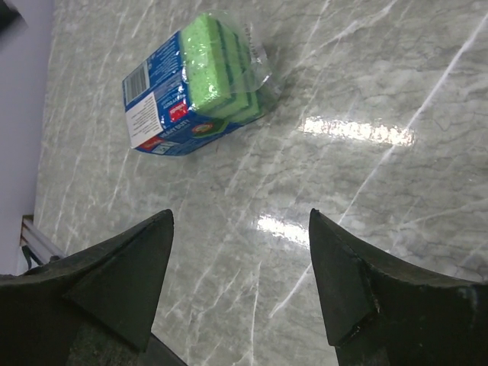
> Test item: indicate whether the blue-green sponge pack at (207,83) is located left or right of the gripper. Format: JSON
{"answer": "left"}
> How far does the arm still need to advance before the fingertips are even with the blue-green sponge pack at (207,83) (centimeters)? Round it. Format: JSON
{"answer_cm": 12}
